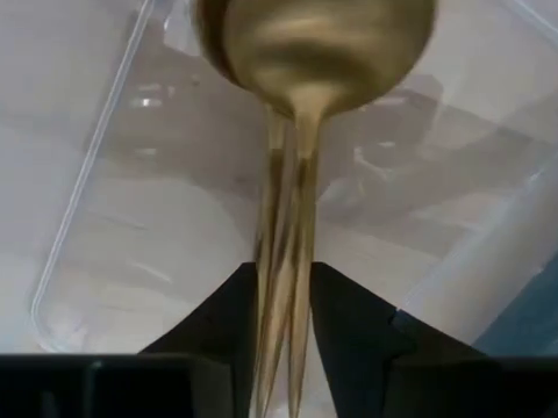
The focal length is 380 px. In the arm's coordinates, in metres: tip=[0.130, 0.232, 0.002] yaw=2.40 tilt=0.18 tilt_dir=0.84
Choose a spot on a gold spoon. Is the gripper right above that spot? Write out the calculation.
Gold spoon: at (314, 47)
Where the gripper would land: (289, 269)
Offset right in the picture ≈ 0.002 m
Offset up in the picture ≈ 0.061 m
Picture right, in the arm's axes = (cos(yaw), sin(yaw)) = (cos(2.40), sin(2.40)) = (-0.737, 0.675)
Picture up, in the arm's axes = (-sin(yaw), cos(yaw)) = (-0.675, -0.737)
Move = offset right · picture right + offset up · picture up = 0.002 · (-0.737, 0.675) + 0.061 · (-0.675, -0.737) = (-0.043, -0.044) m
Goal = tip + move = (0.130, 0.232) + (-0.043, -0.044) = (0.087, 0.188) m
Length of the move = √((-0.043)² + (-0.044)²) = 0.062 m
Lined up (within 0.02 m)? 0.062 ≥ 0.02, so no
